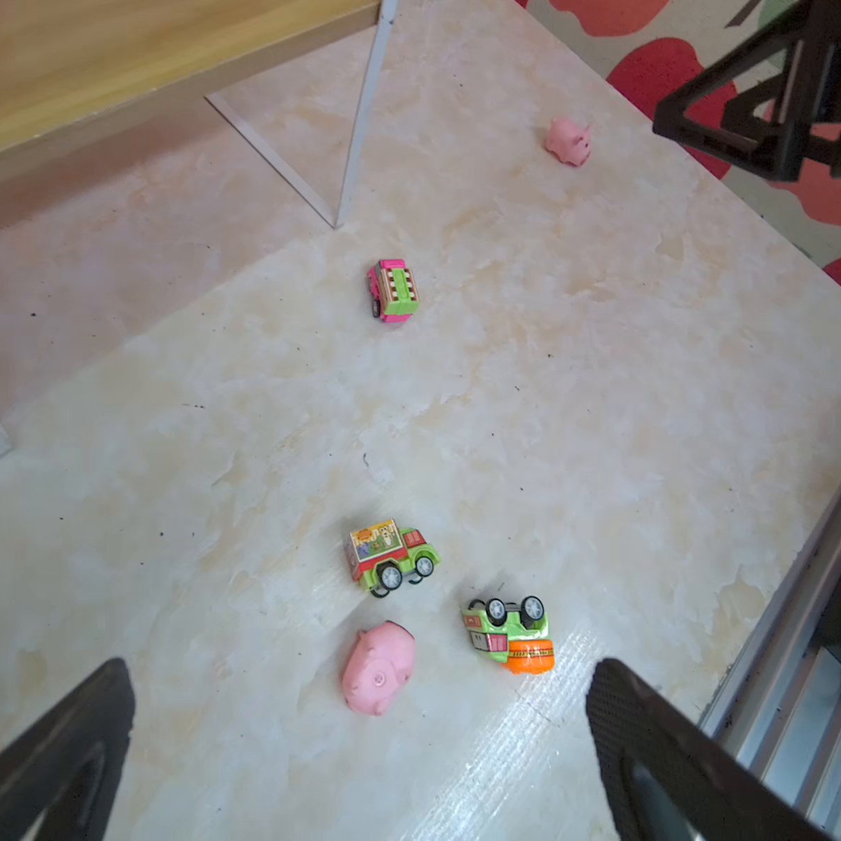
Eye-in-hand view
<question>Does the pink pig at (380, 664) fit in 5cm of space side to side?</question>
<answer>Yes.</answer>
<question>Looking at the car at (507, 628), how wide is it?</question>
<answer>Around 4.5cm.</answer>
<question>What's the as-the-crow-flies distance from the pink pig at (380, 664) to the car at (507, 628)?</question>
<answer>Around 7.7cm.</answer>
